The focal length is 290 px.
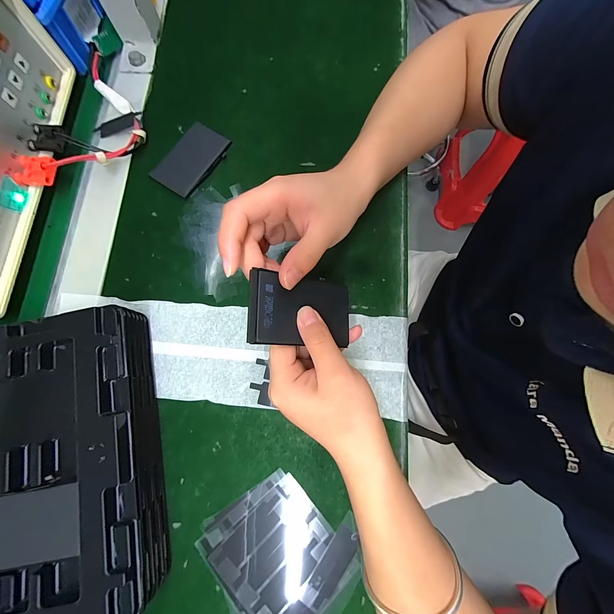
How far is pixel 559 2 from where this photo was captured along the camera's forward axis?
0.685ft

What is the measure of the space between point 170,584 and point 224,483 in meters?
0.079

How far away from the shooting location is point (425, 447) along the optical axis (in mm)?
439

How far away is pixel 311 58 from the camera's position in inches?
13.33

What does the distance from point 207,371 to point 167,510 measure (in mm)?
117

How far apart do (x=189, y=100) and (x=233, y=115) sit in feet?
0.185

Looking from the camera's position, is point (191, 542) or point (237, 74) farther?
point (237, 74)

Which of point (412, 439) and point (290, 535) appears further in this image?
point (412, 439)

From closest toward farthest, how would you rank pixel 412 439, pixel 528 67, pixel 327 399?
pixel 327 399 < pixel 528 67 < pixel 412 439

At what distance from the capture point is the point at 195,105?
1.082ft

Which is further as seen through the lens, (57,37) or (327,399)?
(57,37)

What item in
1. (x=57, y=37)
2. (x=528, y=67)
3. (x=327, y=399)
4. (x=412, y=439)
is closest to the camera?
(x=327, y=399)

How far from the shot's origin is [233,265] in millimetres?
176

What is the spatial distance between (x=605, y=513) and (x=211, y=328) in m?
0.299

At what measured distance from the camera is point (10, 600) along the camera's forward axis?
0.194 meters

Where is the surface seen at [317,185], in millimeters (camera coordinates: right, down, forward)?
(7, -83, 198)

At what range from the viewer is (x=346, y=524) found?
0.774 ft

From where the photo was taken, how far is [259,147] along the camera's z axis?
31.8 cm

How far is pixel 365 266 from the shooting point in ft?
0.938

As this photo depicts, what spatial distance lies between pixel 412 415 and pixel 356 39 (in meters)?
0.524

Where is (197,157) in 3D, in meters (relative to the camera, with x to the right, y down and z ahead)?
(-0.118, -0.160, 0.309)

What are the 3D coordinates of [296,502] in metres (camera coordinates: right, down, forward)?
(-0.009, 0.164, 0.241)

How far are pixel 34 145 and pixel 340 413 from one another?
1.245 feet
